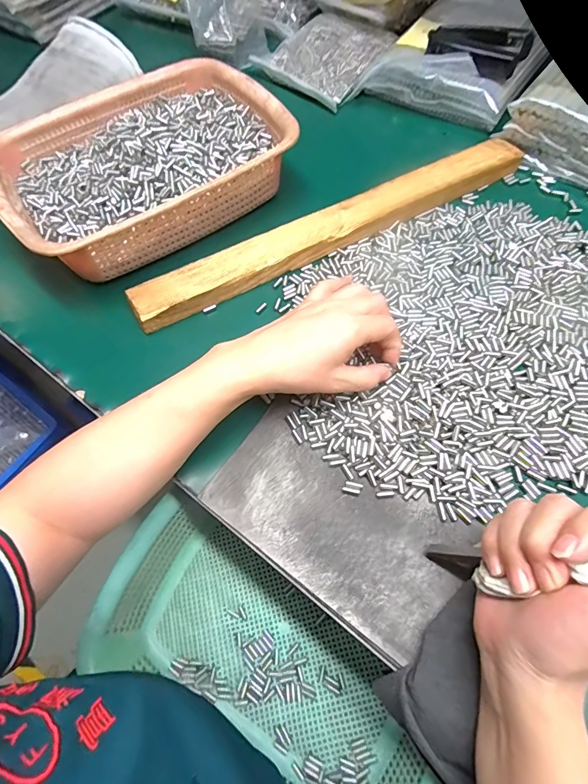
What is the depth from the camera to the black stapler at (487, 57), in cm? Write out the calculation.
Edges: (425, 50), (528, 56)
Physical size across the line of sight ~ 12.0 cm
Apparent size = sqrt((528 - 425)**2 + (56 - 50)**2) = 103 px
Focal length ~ 400 px
Depth = focal length * physical size / apparent size = 400 * 12.0 / 103 = 46.6 cm
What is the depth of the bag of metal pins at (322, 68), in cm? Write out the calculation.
Edges: (250, 60), (395, 35)
Physical size across the line of sight ~ 20.5 cm
Apparent size = sqrt((395 - 250)**2 + (60 - 35)**2) = 147 px
Depth = focal length * physical size / apparent size = 400 * 20.5 / 147 = 55.8 cm
